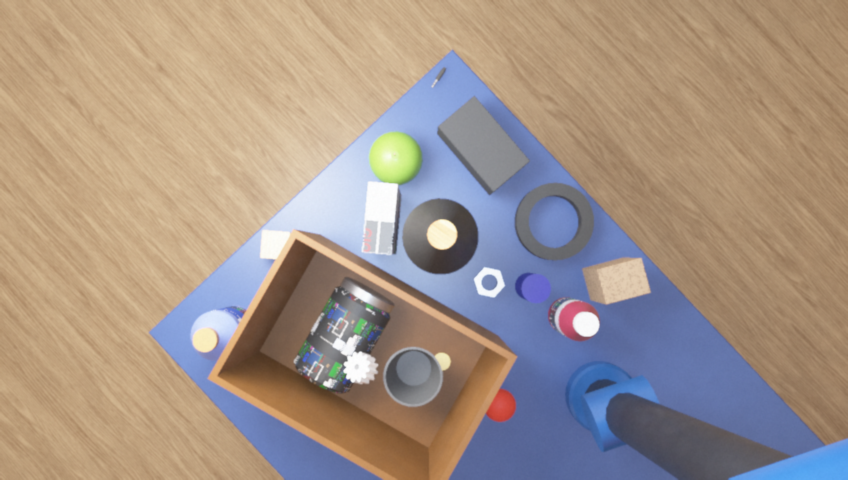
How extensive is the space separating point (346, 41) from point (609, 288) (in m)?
0.99

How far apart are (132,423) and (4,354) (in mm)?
337

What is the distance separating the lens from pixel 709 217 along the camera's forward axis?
1666 mm

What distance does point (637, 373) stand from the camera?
3.453ft

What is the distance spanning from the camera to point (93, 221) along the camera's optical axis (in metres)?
1.67

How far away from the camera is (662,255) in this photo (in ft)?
5.46

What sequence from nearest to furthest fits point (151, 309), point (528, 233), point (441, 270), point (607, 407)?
1. point (441, 270)
2. point (607, 407)
3. point (528, 233)
4. point (151, 309)

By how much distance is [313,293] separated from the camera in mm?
1052

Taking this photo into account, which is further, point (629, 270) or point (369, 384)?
point (369, 384)

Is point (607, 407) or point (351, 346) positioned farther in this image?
point (351, 346)

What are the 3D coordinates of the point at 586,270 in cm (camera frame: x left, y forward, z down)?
(-23.2, 102.8, 4.4)

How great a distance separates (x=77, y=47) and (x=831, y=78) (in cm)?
175.8

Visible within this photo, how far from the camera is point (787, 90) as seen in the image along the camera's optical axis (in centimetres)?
167.2

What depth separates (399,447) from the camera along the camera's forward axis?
96.5 centimetres

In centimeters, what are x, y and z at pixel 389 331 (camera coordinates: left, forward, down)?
(5.0, 105.1, 13.4)

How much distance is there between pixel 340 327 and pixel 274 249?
0.504 ft

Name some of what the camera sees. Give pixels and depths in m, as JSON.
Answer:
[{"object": "cube", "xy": [272, 243], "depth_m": 1.018}, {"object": "box", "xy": [616, 280], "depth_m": 0.961}]

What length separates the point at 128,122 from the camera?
1.67m
